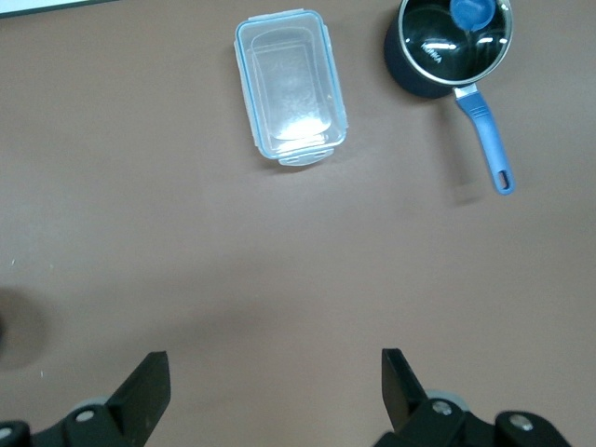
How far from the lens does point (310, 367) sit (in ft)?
2.03

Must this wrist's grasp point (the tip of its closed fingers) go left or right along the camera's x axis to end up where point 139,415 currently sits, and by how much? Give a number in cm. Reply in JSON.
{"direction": "left", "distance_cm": 4.4}

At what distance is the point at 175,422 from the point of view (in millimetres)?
610

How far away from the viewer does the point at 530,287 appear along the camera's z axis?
635 millimetres

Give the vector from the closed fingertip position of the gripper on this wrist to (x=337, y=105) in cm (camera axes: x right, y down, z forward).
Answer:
(6.6, -23.7, 37.0)

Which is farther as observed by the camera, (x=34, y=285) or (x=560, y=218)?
(x=560, y=218)

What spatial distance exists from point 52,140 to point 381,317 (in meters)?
0.61

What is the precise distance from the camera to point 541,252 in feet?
2.08

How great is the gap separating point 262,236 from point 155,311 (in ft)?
0.71

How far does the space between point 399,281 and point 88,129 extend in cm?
57.1

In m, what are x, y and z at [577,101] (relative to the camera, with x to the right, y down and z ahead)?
(0.481, -0.213, 0.619)

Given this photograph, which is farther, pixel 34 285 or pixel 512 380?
pixel 512 380

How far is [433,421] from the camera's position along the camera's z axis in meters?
0.10

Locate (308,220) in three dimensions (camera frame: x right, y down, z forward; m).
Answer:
(0.014, -0.008, 0.605)

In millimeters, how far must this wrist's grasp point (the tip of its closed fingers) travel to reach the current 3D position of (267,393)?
511

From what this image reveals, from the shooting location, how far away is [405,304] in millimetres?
623

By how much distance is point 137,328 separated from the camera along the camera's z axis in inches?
23.56

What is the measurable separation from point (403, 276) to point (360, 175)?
0.19m

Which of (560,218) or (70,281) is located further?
(560,218)

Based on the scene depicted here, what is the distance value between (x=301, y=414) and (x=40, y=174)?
0.59 metres

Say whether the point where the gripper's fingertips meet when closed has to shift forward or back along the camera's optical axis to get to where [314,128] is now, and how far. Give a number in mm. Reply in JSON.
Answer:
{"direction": "forward", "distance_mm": 378}

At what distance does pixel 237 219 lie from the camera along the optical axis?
1.962ft

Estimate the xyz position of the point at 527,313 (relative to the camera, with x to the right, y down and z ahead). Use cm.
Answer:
(40.5, 15.8, 63.7)

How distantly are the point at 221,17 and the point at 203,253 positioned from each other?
15.17 inches

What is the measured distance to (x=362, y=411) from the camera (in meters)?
0.63
